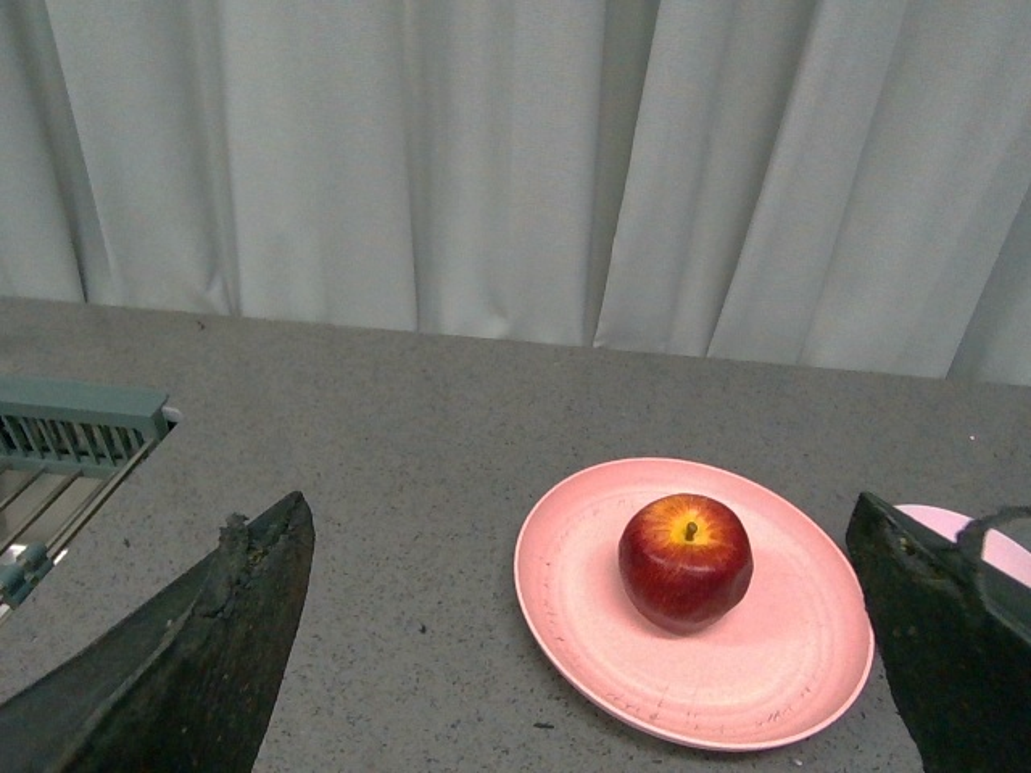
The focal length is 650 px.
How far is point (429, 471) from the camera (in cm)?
53.9
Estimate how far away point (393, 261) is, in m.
0.699
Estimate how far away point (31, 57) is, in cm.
63.1
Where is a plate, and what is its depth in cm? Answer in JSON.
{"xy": [778, 669], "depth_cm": 39.0}
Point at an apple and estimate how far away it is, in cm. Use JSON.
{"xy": [685, 548], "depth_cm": 37.7}
